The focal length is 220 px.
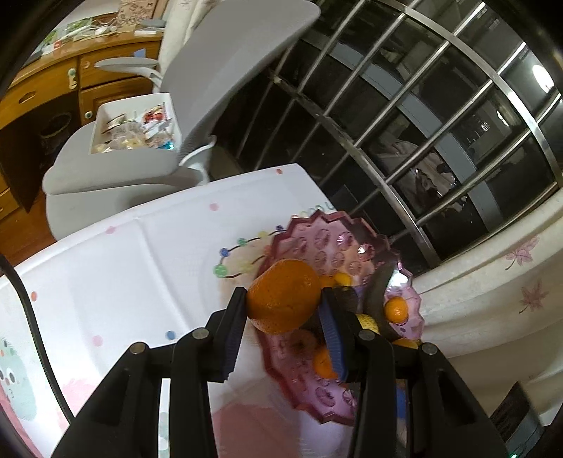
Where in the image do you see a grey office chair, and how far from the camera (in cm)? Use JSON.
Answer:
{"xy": [197, 88], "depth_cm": 35.4}

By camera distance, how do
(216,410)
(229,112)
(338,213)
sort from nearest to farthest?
1. (216,410)
2. (338,213)
3. (229,112)

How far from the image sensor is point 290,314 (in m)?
0.104

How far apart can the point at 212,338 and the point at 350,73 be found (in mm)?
560

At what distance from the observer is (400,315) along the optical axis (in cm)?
26.8

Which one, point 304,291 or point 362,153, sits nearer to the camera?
point 304,291

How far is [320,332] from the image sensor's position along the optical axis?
0.723 ft

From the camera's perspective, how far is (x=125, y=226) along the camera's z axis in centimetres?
22.3

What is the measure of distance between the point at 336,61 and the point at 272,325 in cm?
59.0

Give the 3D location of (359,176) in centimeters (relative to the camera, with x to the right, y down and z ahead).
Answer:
(19.2, -15.2, 49.0)

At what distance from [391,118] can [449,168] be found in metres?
0.166

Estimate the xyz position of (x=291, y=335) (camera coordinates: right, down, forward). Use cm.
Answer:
(1.1, 10.0, 20.9)

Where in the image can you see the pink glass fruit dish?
(316, 246)

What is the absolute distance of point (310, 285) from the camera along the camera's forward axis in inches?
4.34

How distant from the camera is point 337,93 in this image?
43.3 cm

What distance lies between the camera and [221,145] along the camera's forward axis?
2.787 feet

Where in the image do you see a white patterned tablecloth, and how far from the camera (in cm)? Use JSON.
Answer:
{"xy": [123, 267], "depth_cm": 20.3}

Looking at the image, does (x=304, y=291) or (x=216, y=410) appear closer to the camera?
(x=304, y=291)

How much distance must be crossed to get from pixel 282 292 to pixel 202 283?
6.60 inches

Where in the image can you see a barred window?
[422, 123]

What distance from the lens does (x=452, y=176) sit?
33.2 cm
